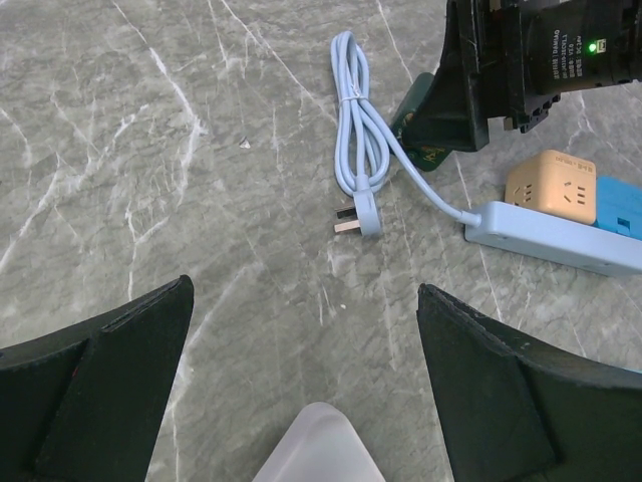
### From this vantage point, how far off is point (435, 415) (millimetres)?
283 millimetres.

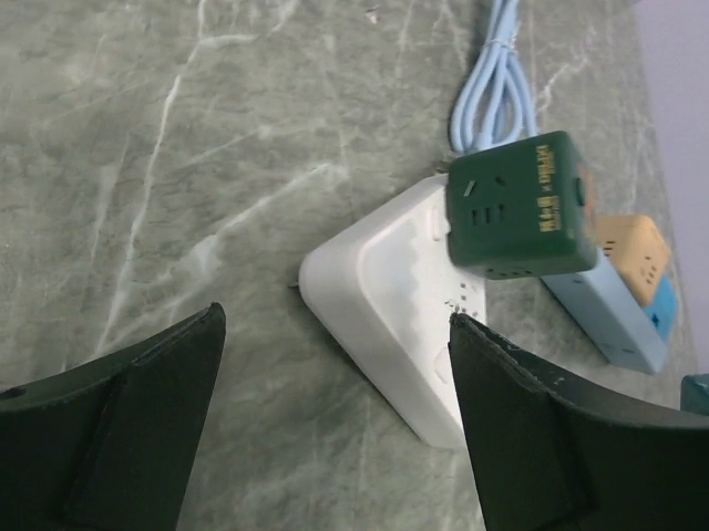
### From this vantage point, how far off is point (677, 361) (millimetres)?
555 millimetres.

